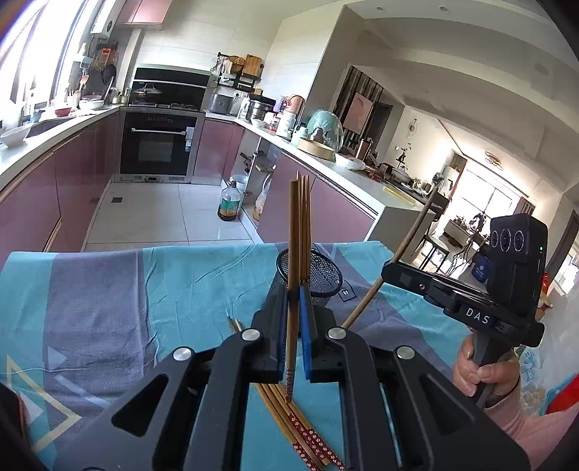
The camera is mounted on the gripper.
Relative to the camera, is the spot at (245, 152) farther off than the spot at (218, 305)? yes
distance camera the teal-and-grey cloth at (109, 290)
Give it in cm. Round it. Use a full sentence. The teal-and-grey cloth at (109, 290) is at a depth of 22 cm.
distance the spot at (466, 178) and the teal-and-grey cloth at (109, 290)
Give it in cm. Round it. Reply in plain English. Straight-line distance, the spot at (466, 178) to the teal-and-grey cloth at (109, 290): 686 cm.
